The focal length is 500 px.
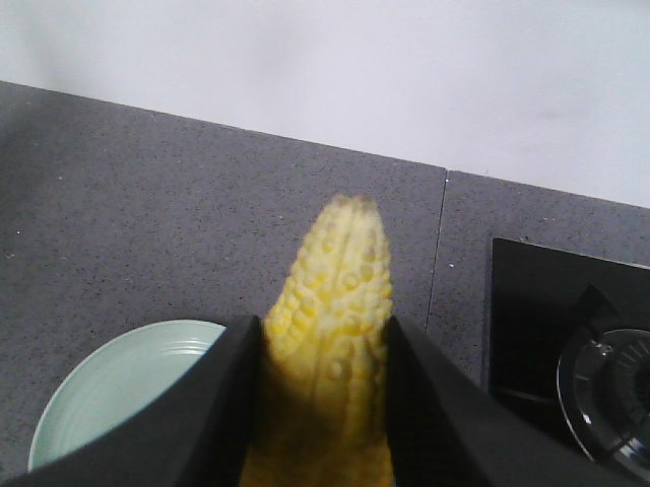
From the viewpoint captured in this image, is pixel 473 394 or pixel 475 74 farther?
pixel 475 74

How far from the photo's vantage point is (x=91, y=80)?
692 millimetres

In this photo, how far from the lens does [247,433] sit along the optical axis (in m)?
0.071

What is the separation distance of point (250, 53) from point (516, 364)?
447 mm

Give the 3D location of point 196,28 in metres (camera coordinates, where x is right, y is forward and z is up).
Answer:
(-0.149, 0.590, 0.232)

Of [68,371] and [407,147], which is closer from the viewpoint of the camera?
[68,371]

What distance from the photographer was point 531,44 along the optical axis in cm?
50.9

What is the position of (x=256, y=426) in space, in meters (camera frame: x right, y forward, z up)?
(-0.011, 0.080, -0.032)

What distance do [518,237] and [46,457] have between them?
507 millimetres

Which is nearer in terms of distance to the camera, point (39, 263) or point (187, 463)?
point (187, 463)

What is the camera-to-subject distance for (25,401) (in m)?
0.435

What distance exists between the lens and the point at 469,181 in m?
0.642

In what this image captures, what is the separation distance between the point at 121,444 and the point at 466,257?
1.736ft

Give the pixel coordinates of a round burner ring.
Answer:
(609,391)

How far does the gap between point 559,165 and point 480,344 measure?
259 mm

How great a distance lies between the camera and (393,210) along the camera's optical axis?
602mm

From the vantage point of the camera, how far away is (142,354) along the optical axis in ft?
1.477

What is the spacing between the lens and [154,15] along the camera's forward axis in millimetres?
591
